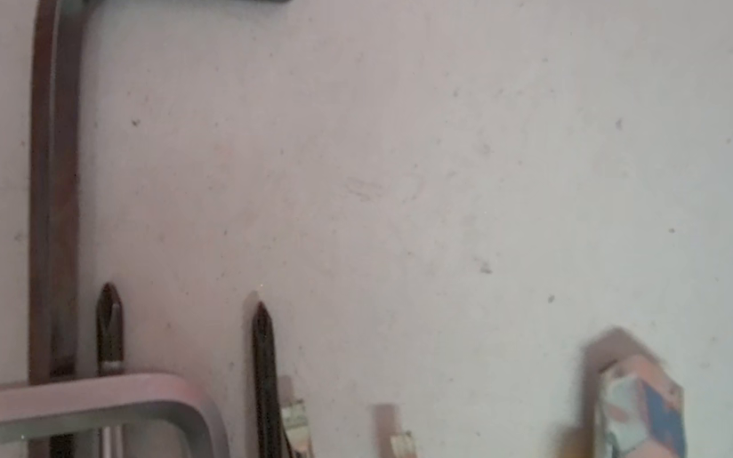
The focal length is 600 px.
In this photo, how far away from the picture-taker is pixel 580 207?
0.137 metres

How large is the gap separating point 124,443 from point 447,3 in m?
0.101

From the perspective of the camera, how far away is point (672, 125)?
145mm

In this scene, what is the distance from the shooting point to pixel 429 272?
12.6 cm

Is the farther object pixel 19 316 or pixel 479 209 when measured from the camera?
pixel 479 209

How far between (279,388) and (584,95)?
0.277 ft

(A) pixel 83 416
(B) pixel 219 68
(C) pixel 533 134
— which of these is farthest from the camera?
(C) pixel 533 134

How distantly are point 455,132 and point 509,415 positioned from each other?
0.056 meters

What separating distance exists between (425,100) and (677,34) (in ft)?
0.189

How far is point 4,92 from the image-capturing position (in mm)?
97

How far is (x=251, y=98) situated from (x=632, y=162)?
8.2 cm

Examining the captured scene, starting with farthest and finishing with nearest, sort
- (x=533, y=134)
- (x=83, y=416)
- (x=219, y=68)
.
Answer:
(x=533, y=134)
(x=219, y=68)
(x=83, y=416)

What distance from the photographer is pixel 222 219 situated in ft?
0.363

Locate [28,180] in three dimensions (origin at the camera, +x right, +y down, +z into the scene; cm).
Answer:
(-6.1, -0.8, 9.8)

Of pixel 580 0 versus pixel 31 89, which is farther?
pixel 580 0

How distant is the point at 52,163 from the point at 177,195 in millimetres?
23

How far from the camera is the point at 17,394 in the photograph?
8.4 cm

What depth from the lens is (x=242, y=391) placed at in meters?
0.112

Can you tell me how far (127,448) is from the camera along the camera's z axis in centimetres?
10.5

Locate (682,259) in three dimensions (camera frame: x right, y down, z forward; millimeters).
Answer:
(66, 7, 146)

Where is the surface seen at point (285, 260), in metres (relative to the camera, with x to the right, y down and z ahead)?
(-0.016, 0.006, 0.115)

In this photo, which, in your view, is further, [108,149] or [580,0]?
[580,0]

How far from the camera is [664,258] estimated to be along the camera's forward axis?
145 mm
